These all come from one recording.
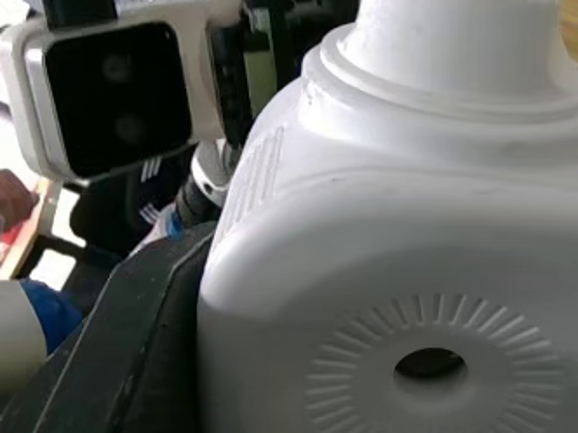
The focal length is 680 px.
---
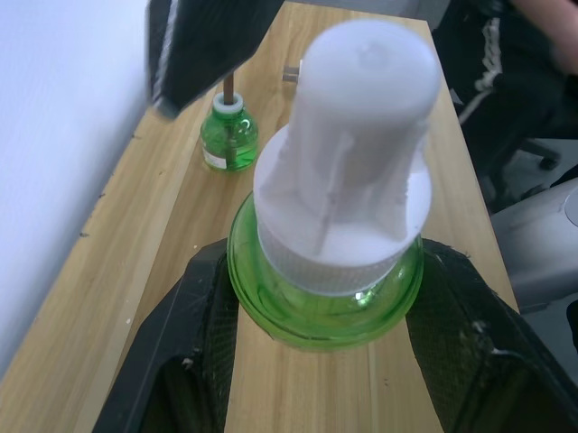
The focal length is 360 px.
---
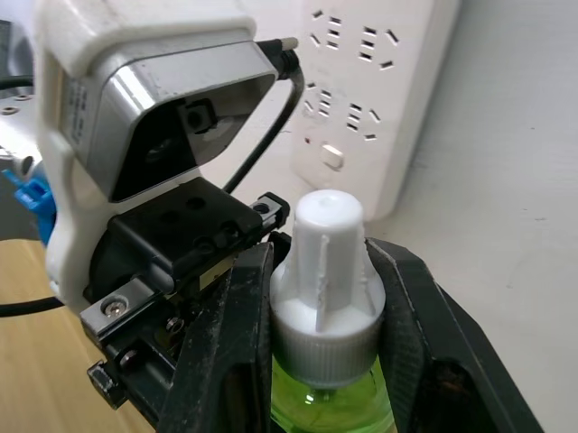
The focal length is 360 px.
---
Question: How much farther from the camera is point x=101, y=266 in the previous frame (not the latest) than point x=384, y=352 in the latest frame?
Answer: 0.169m.

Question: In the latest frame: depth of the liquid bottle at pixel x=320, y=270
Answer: 0.069m.

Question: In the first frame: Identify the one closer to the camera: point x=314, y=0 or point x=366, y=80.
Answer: Point x=366, y=80.

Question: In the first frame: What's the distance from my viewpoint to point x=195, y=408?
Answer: 0.084m.

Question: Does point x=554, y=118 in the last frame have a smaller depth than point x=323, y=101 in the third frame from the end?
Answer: Nope.

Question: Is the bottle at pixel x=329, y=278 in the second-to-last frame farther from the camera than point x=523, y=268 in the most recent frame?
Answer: Nope.

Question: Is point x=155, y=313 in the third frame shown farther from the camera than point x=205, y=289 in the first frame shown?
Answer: Yep.

